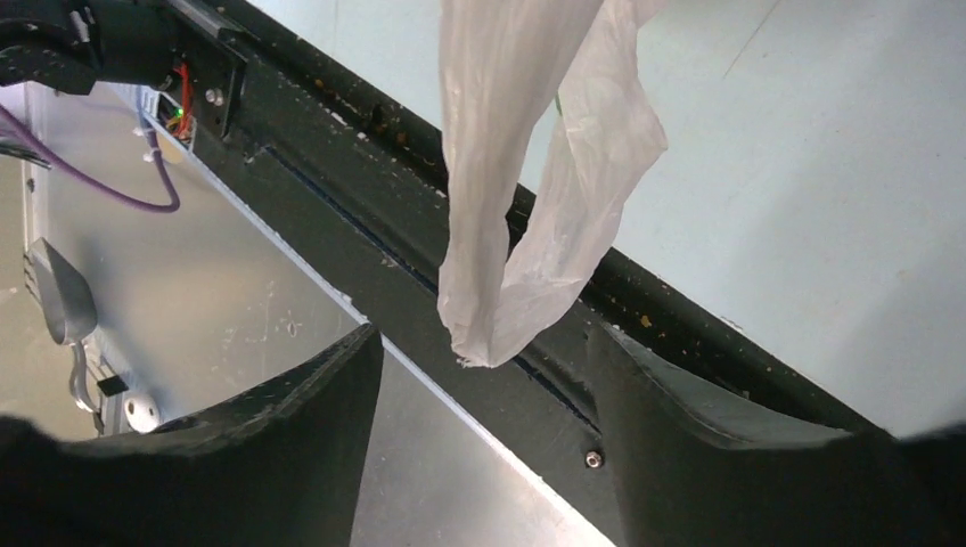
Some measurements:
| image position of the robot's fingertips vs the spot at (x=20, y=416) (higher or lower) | Higher. |
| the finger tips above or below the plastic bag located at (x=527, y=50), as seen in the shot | Below. |
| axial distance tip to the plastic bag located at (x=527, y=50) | 0.031 m. |
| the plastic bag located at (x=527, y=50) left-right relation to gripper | Right. |
